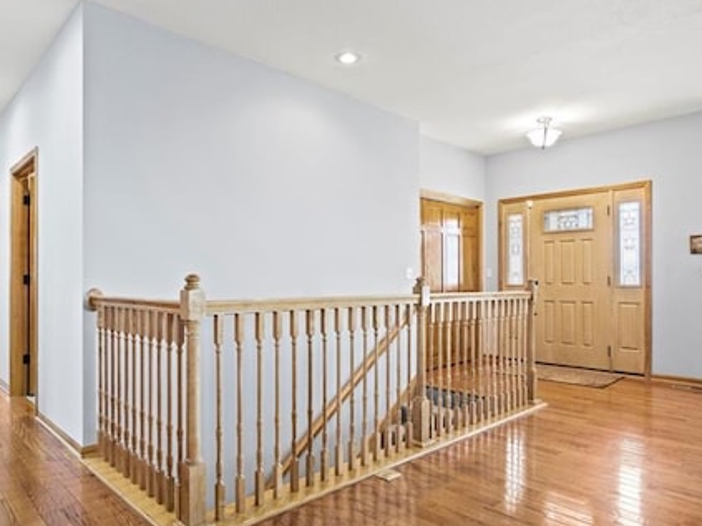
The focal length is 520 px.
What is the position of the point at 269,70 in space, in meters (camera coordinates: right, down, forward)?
(-0.63, -1.48, 4.04)

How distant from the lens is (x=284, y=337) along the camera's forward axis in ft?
13.3

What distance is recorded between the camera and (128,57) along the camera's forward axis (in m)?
3.19

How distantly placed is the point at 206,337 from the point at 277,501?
1.41m

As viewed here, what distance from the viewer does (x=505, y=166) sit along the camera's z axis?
22.1 feet

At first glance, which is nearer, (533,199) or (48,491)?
(48,491)

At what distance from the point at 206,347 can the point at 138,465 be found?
108 centimetres

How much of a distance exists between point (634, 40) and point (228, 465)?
13.3ft

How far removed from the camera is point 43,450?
293 cm

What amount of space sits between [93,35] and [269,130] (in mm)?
1364

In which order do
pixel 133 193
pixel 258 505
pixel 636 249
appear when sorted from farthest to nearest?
pixel 636 249, pixel 133 193, pixel 258 505

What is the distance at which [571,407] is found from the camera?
4202 mm

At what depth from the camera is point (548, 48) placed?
3.80 meters

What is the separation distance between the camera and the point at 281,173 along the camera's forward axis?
161 inches

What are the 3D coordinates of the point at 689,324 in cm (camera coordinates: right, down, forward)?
(331, 61, 518)

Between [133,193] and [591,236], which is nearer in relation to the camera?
[133,193]

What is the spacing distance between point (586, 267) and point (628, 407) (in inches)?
82.0

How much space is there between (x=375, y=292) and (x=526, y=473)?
94.5 inches

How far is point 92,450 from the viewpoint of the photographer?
2.86 metres

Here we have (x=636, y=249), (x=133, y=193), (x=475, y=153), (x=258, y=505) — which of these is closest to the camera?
(x=258, y=505)

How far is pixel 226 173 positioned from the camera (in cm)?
369

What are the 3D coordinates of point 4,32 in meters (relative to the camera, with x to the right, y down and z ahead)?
(-2.27, -1.50, 3.38)

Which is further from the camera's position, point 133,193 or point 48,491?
point 133,193
